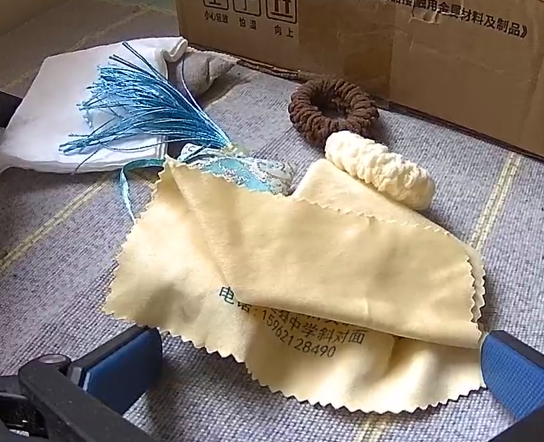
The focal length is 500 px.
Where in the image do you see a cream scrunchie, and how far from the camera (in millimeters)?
(381,170), 174 millimeters

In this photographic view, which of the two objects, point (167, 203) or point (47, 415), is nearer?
point (47, 415)

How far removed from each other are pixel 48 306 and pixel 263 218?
9.0 cm

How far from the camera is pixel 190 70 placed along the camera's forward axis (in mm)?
262

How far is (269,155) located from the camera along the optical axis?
229 mm

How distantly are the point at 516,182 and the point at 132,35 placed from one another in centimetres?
27.9

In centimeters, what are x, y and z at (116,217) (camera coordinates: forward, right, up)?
(20.3, -6.6, 0.1)

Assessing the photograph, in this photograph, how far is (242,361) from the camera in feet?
0.447

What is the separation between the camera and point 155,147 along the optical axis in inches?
8.62

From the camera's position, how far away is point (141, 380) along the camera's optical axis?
0.425 feet

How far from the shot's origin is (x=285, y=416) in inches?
5.48

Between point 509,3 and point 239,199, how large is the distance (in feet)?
0.454

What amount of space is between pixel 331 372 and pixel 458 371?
0.135ft

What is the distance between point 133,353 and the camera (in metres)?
0.125

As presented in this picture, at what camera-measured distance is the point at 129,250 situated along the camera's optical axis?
14.8 centimetres

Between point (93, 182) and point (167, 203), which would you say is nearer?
point (167, 203)

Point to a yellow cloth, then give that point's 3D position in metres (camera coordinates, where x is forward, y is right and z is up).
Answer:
(314,267), at (0.146, 0.012, -0.014)

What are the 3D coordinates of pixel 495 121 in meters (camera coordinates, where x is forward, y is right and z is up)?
(0.215, 0.105, 0.047)

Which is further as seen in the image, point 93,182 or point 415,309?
point 93,182
